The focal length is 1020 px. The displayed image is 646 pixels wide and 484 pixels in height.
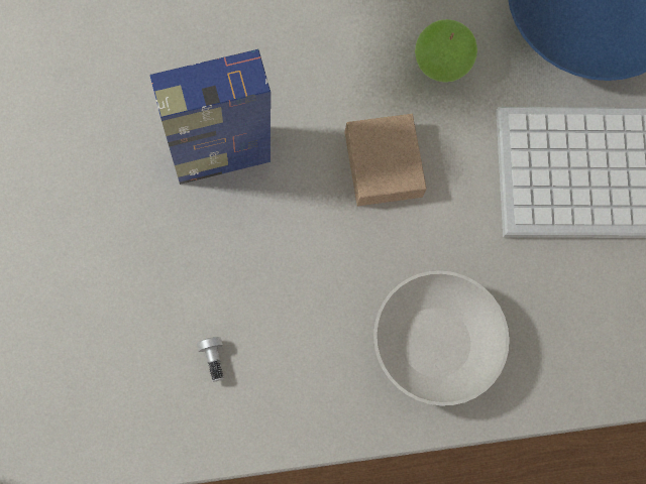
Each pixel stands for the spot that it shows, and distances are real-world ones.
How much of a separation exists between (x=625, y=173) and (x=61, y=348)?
0.560 m

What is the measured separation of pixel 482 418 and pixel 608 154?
0.935ft

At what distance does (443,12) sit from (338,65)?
0.123m

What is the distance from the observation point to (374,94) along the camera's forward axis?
3.334ft

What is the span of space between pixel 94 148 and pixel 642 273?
541 millimetres

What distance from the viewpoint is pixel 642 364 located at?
3.161 feet

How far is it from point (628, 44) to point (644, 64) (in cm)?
3.7

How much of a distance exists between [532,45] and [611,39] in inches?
3.89

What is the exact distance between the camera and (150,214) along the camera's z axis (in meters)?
0.975

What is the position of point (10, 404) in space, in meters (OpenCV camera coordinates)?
(-0.284, 0.148, 0.925)

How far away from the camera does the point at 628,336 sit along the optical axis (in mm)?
969

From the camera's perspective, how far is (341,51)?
102.6 centimetres

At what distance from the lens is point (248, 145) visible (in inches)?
36.62

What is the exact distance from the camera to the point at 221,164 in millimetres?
961

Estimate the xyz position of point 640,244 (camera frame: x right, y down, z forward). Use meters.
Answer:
(0.306, 0.002, 0.992)

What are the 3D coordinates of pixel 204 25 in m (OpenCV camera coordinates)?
(-0.119, -0.217, 1.025)

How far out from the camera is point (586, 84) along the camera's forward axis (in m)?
1.030

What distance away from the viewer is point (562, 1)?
3.435 feet
